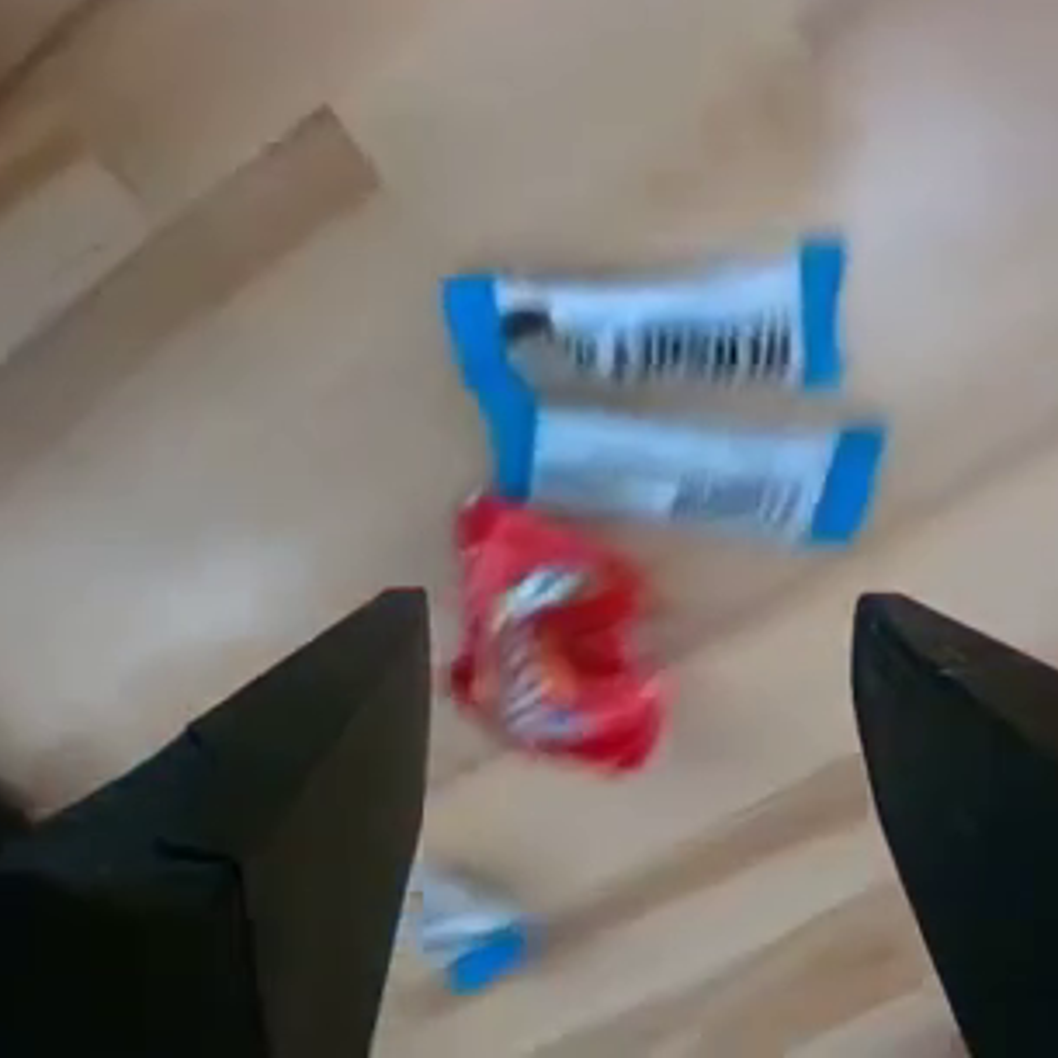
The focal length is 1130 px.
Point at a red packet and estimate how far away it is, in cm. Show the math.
Position in the image: (553, 681)
Edge pixels: (552, 754), (563, 525)
Apparent size = √((563 − 552)² + (754 − 525)²) = 229 px
Real size ≈ 6.0 cm
Depth = focal length × real size ÷ apparent size = 1130 × 6.0 ÷ 229 = 29.6 cm
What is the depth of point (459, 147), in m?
0.26
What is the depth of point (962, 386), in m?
0.27
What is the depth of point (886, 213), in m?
0.26
